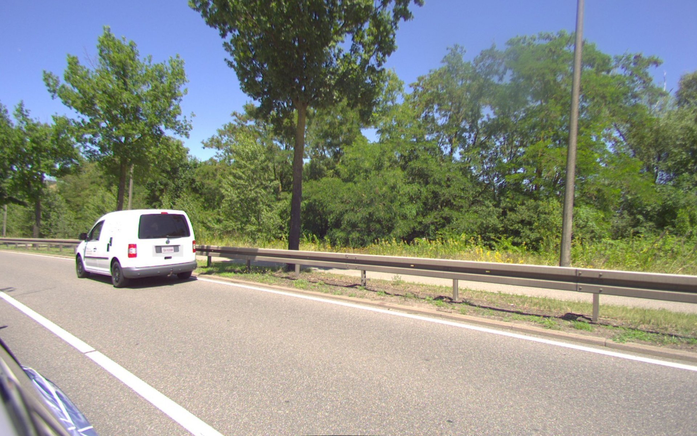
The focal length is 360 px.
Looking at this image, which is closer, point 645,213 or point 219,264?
point 219,264

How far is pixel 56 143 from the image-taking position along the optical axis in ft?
75.4

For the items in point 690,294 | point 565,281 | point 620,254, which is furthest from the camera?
point 620,254

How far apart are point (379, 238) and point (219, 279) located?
34.7 ft

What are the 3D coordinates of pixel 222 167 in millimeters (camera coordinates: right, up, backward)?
(-10654, 4227, -32054)

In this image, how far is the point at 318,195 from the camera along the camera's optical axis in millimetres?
23442

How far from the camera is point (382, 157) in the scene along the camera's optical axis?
68.1ft

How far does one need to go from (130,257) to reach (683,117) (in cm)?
2707

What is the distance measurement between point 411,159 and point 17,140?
24.0 metres

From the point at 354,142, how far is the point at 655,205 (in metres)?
15.8

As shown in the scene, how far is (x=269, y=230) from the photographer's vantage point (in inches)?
912

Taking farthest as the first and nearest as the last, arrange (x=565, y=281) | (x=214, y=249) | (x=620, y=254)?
(x=620, y=254)
(x=214, y=249)
(x=565, y=281)

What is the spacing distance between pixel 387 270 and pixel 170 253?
4.46m

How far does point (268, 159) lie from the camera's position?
1113 inches

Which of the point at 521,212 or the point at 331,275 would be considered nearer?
the point at 331,275

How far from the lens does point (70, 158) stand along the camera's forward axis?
26.4 m

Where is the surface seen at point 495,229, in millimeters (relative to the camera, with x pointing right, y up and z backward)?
(7479, -616, -17732)

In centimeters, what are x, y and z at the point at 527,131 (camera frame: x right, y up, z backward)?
(1026, 461, -2020)

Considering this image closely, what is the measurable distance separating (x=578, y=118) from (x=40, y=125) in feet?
97.7

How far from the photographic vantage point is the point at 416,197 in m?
19.7

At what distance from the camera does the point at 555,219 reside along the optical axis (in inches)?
527

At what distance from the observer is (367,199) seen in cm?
1854

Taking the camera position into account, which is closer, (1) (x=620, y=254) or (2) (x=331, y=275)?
(2) (x=331, y=275)
